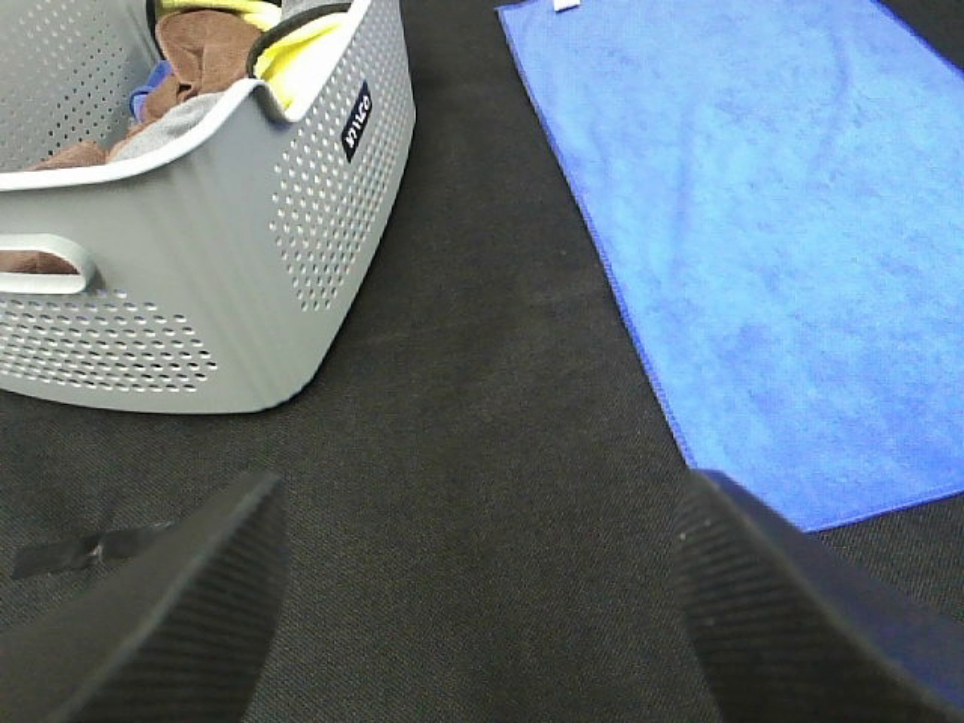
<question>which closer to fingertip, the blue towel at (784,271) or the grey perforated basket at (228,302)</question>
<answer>the grey perforated basket</answer>
